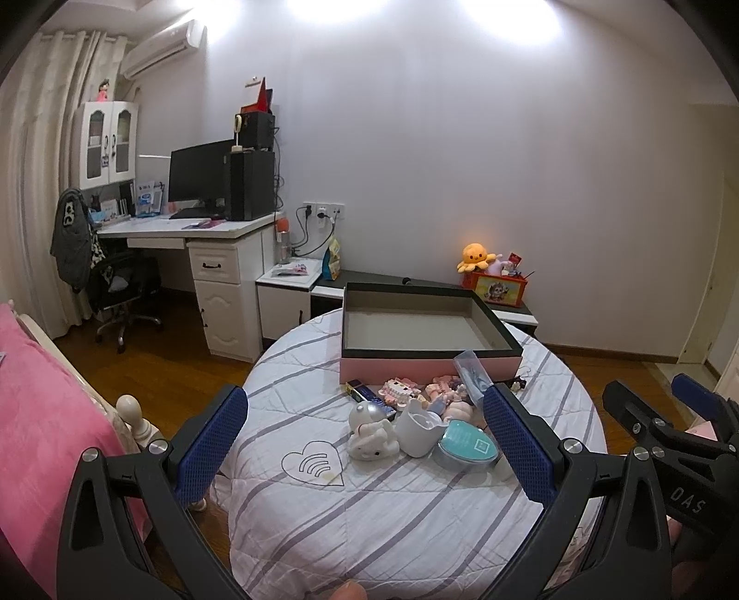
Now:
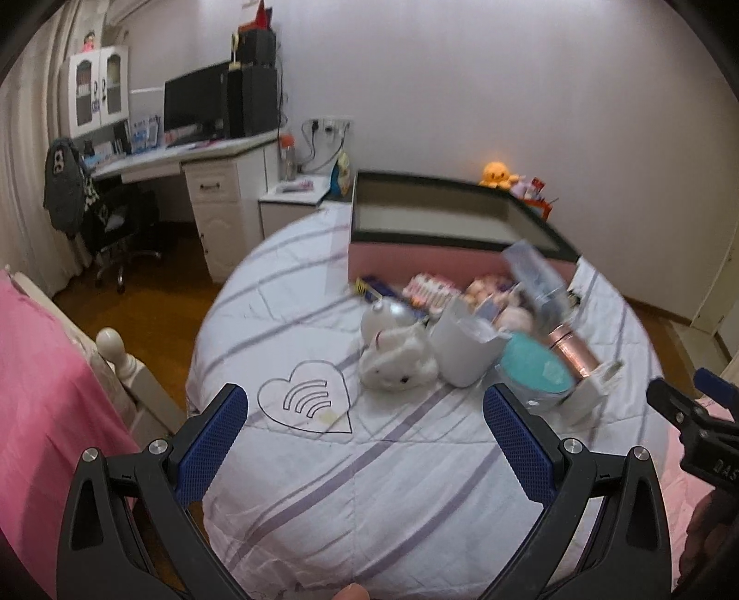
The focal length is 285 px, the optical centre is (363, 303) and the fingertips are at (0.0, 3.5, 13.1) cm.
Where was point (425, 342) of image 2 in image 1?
[389, 431]
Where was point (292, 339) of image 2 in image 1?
[302, 426]
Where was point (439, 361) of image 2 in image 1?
[400, 442]
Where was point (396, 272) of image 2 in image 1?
[374, 376]
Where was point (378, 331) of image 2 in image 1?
[359, 424]
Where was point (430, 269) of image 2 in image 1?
[400, 374]
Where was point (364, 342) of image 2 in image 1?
[351, 429]
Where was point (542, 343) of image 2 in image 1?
[477, 426]
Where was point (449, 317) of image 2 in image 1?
[407, 413]
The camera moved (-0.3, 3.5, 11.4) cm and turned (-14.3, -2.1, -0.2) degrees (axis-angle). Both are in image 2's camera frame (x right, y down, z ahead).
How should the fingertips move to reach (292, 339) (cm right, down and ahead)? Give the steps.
Match in image 1: (302, 426)
Lens distortion: too large to triangulate
Estimated depth ≈ 22.6 cm
Right of the camera = (x − centre x) × depth / focal length = (292 − 363) × 22.6 / 285 = -5.6 cm
Down from the camera = (y − centre y) × depth / focal length = (339 − 303) × 22.6 / 285 = 2.9 cm
Offset = (right, down, depth) − fingertips = (-5.6, 2.9, 22.6) − (0.0, 3.5, 13.1) = (-5.6, -0.6, 9.5) cm
Is that point where the fingertips would close? no
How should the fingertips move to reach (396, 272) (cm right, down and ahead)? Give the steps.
Match in image 1: (374, 376)
Lens distortion: too large to triangulate
Estimated depth ≈ 28.4 cm
Right of the camera ≈ 3.4 cm
Down from the camera ≈ -3.2 cm
Offset = (right, down, depth) − fingertips = (3.4, -3.2, 28.4) − (0.0, 3.5, 13.1) = (3.4, -6.7, 15.3) cm
Is that point where the fingertips would close? no
